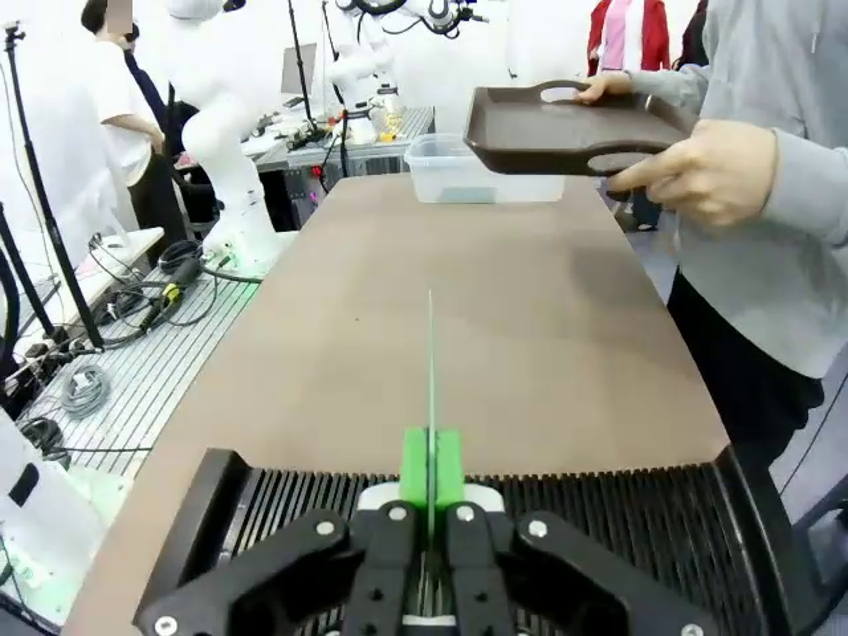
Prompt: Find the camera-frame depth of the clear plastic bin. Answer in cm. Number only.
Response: 86

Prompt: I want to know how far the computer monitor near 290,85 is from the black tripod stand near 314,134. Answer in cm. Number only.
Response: 113

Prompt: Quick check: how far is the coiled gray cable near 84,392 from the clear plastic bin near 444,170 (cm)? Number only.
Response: 82

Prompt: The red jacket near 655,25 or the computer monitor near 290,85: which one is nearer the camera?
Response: red jacket

